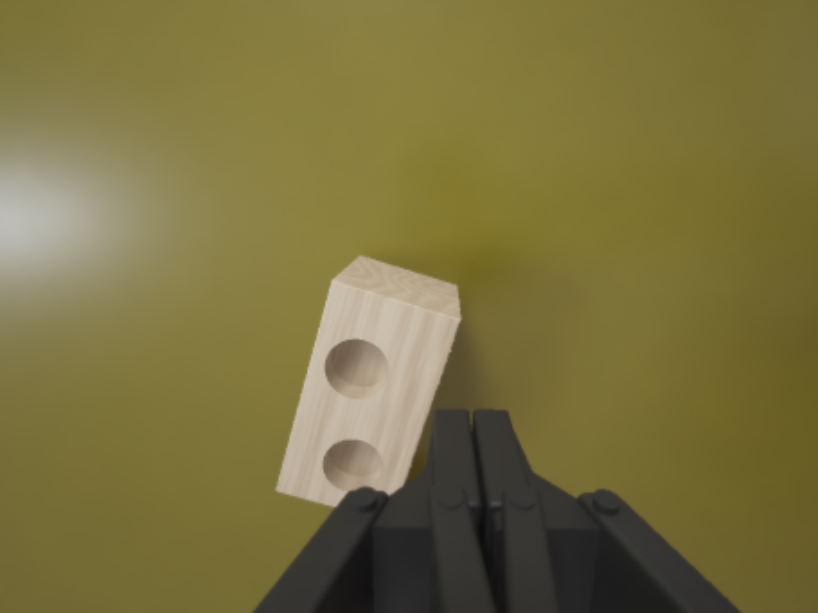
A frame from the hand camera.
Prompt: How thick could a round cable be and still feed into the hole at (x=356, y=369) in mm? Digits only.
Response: 23

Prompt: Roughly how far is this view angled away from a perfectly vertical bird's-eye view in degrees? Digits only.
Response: 18

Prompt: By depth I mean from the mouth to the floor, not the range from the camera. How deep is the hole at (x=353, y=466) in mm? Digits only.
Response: 9

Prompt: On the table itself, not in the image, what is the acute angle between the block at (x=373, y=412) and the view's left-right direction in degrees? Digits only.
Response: 74

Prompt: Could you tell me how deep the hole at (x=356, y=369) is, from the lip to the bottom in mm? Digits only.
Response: 9

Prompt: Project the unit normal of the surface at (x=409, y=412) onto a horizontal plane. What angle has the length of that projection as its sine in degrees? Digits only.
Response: 0

